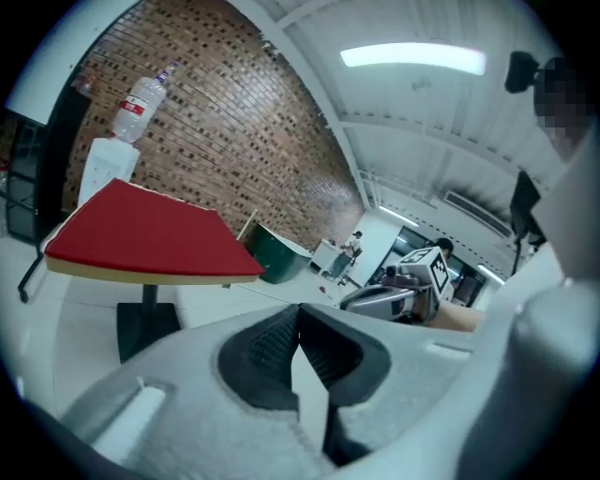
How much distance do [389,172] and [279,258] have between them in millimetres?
2993

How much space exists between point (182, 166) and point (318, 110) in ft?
6.00

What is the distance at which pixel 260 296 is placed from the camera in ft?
4.96

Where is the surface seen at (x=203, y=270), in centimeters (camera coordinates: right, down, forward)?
(-25.7, 9.0, 33.2)

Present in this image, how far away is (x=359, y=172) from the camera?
3.09 m

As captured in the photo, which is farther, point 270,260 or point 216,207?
point 270,260

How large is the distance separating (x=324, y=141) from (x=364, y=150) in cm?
117.4

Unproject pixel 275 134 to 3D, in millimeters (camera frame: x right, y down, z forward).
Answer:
(-288, -1191, 1427)

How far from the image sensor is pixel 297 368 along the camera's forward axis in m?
0.95

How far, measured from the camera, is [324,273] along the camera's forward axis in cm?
344.0

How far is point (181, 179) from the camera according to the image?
1036 millimetres

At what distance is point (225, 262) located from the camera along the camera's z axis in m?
0.43

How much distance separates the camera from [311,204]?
2547 millimetres

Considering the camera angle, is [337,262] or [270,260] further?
[337,262]

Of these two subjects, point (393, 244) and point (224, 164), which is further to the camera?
point (393, 244)

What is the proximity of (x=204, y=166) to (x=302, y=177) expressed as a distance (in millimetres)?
1354

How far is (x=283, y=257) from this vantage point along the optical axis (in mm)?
1738
